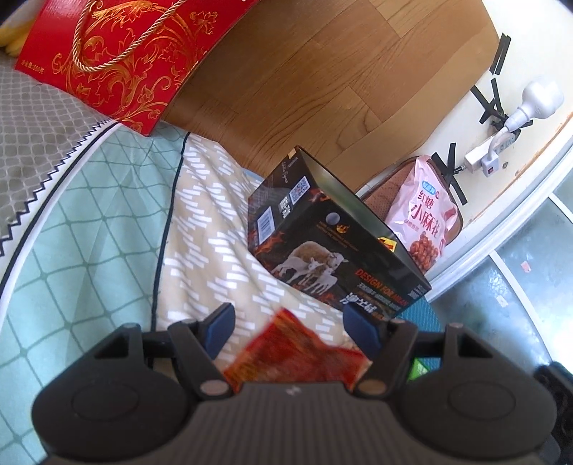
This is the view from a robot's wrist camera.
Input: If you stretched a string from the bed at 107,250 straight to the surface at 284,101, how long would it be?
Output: Approximately 310 mm
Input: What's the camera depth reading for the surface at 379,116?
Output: Approximately 364 mm
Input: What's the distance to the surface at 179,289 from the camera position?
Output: Approximately 139 mm
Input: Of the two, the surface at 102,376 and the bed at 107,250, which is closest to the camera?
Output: The surface at 102,376
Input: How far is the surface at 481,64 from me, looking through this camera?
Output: Approximately 316 mm
